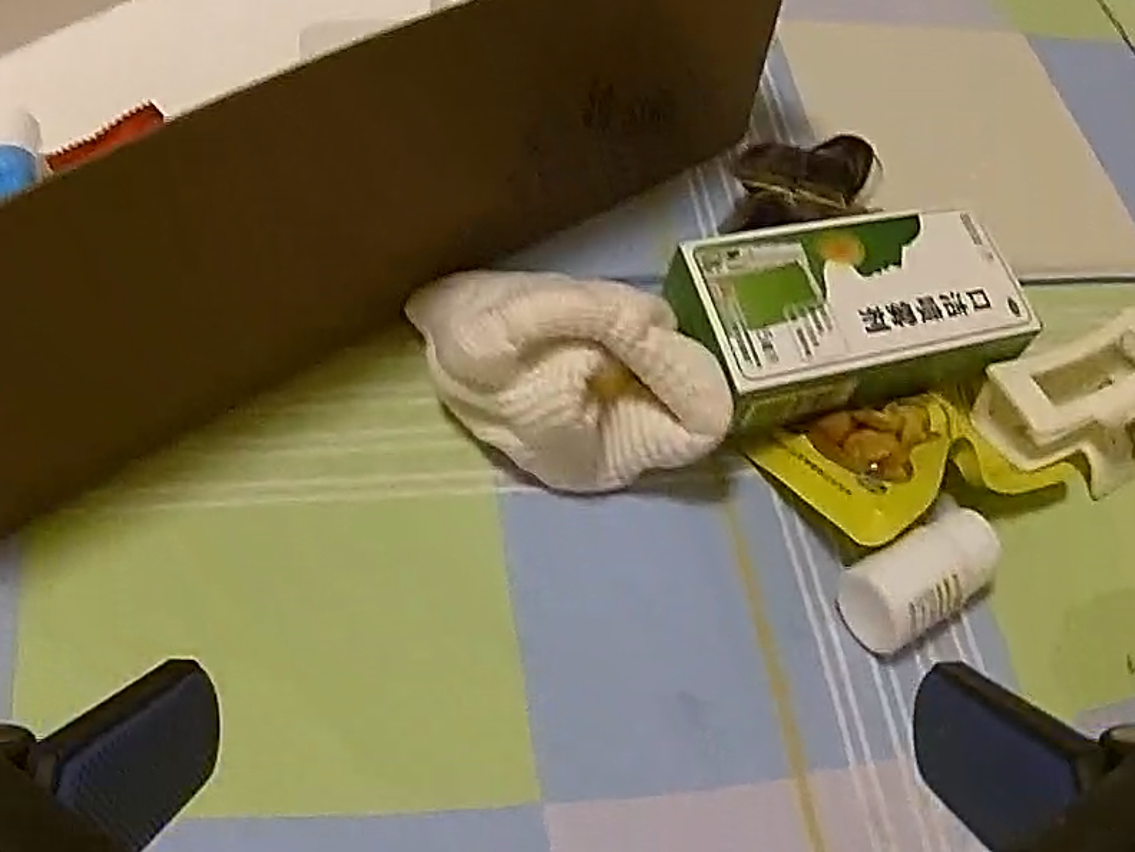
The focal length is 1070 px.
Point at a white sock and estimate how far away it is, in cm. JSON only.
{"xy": [581, 377], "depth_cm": 29.9}
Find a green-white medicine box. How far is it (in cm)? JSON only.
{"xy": [860, 313], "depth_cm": 32.8}
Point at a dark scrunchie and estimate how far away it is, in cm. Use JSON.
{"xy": [803, 177], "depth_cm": 36.0}
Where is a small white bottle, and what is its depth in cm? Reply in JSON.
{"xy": [925, 578], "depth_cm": 28.9}
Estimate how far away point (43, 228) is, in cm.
23.2
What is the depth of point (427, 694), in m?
0.286
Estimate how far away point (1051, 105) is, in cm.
47.9
